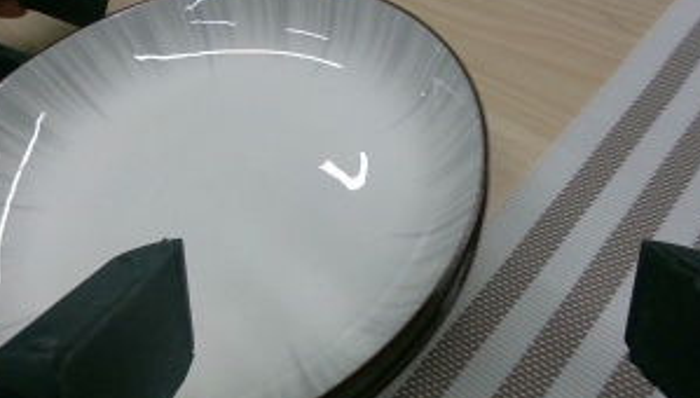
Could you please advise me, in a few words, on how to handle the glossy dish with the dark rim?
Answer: Grip the rim gently.
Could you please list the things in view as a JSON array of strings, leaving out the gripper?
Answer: ["stack of plates", "striped mat", "wooden table"]
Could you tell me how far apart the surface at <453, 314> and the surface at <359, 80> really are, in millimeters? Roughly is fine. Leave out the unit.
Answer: 98
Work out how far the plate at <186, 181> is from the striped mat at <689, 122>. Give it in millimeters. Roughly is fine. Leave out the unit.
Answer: 201
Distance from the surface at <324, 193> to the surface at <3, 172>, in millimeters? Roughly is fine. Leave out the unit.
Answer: 126
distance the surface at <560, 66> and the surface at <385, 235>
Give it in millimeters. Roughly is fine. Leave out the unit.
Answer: 120
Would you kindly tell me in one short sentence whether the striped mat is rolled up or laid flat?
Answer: The striped mat is laid flat.
